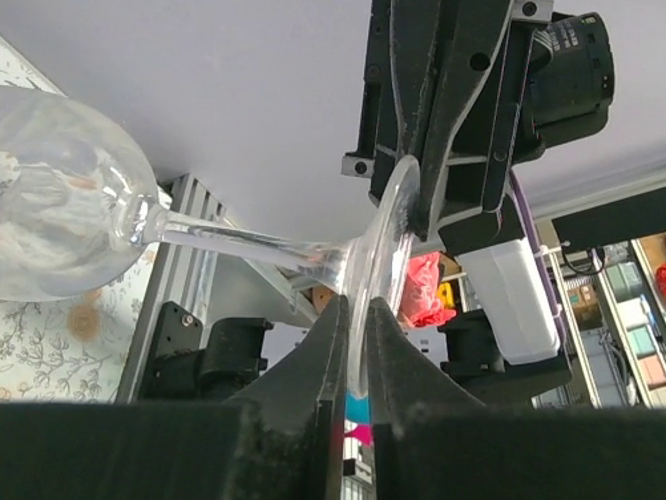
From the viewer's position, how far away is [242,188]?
2.680 ft

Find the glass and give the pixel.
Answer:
(47, 190)

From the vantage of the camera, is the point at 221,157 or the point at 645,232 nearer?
the point at 221,157

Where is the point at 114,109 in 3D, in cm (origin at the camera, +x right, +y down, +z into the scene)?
(-28.6, -18.5, 69.2)

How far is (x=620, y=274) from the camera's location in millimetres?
3898

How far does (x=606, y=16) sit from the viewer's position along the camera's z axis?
1.867 feet

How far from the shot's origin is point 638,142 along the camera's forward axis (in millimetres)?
724

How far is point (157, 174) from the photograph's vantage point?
793 millimetres

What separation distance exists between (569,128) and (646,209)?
2.213ft

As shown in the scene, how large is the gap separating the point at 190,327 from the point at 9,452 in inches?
26.64

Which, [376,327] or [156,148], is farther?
[156,148]

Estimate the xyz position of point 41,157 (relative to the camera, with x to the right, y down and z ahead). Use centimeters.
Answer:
(-8.3, -2.7, 15.2)

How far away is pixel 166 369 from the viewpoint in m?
0.599

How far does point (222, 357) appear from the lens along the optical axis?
55.3 cm

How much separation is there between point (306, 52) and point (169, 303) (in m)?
0.352

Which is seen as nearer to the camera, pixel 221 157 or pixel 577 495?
pixel 577 495

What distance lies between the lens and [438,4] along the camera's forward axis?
0.671ft

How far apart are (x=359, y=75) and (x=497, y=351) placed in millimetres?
374
